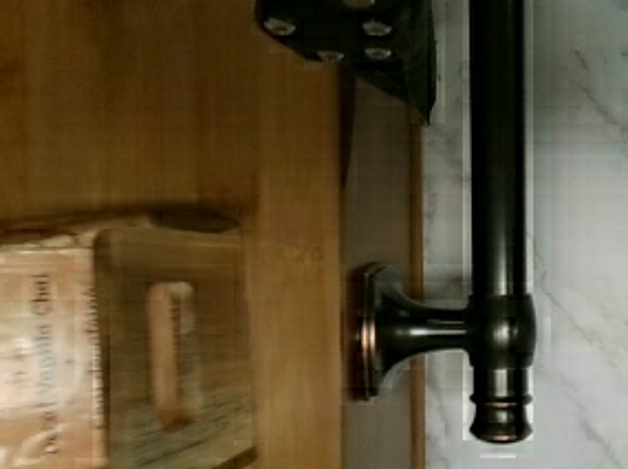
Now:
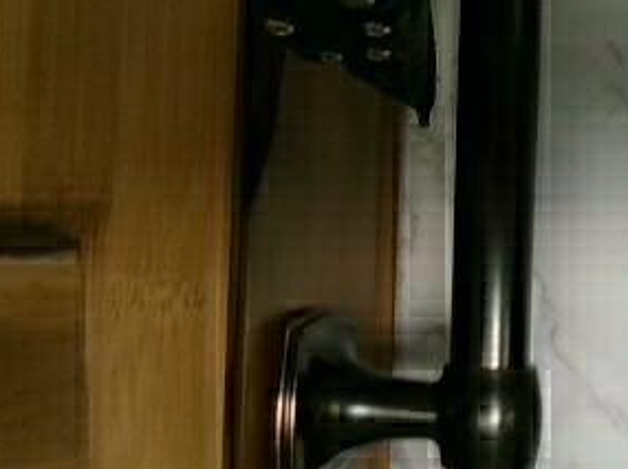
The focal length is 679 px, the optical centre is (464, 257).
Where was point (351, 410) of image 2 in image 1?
[409, 331]
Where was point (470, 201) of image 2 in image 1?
[483, 182]
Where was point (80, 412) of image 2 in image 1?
[246, 331]
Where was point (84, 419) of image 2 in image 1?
[249, 335]
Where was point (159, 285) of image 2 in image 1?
[293, 247]
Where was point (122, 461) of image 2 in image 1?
[275, 360]
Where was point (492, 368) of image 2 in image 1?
[502, 294]
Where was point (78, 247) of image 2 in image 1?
[239, 225]
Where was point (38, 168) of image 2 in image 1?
[204, 175]
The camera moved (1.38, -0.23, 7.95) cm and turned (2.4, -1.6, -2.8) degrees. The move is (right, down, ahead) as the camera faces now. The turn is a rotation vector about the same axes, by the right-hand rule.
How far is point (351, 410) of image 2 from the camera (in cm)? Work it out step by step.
In image 1: (409, 331)
Lens distortion: small
With the camera's turn undone = (409, 331) rotated by (-2.4, 1.6, 2.8) degrees = (424, 357)
Parallax in x = 424 - 351 = 73 px
Pixels from centre = 424 - 464 = -40 px
Depth = (focal length · move right - pixels from centre · move ahead) / parallax = (679 · 1.38 - (-40) · 7.95) / 73 = (937.02 - (-318)) / 73 = 1255.02 / 73 = 17.2 cm
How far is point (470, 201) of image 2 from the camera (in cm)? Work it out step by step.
In image 1: (483, 182)
Lens distortion: small
With the camera's turn undone = (483, 182) rotated by (-2.4, 1.6, 2.8) degrees = (505, 212)
Parallax in x = 505 - 470 = 35 px
Pixels from centre = 505 - 464 = 41 px
Depth = (focal length · move right - pixels from centre · move ahead) / parallax = (679 · 1.38 - 41 · 7.95) / 35 = (937.02 - 325.95) / 35 = 611.07 / 35 = 17.5 cm
